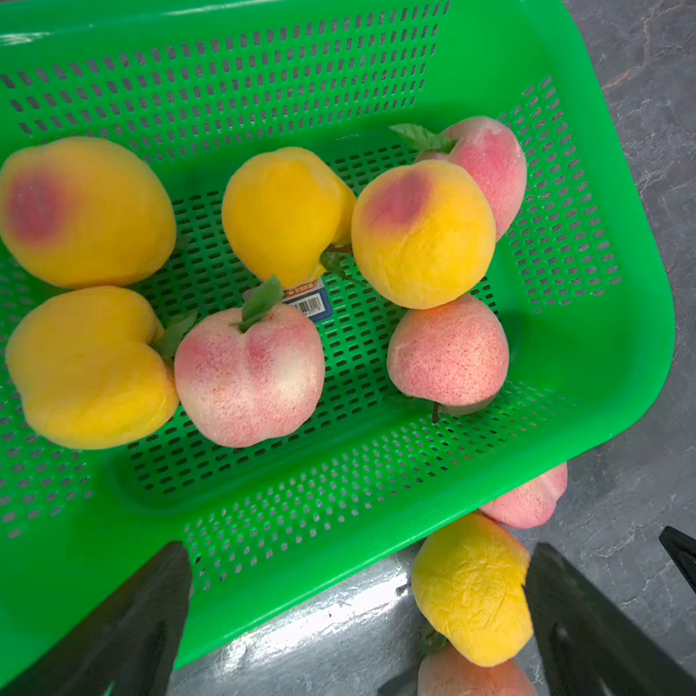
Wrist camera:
> Is the basket near 21,525 farther from the right or left edge of the photo?
right
> Sorting the image centre and the basket near 21,525 by x descending, which comes first, the centre or the object?
the centre
